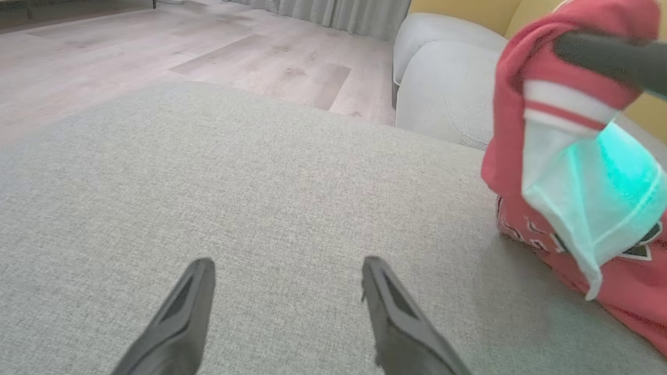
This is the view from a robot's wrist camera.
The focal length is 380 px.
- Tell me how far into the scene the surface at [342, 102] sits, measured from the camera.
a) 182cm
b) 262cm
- a)
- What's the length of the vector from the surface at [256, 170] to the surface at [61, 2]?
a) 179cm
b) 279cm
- b)
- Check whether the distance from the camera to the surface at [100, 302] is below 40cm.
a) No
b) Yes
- b)
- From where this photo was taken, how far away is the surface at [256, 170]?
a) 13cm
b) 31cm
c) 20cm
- b)
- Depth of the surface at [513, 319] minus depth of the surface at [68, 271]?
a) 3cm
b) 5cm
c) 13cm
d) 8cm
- b)
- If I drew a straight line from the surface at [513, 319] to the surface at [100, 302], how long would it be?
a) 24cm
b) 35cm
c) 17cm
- a)
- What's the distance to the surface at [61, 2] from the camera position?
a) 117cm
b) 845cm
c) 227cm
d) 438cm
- c)
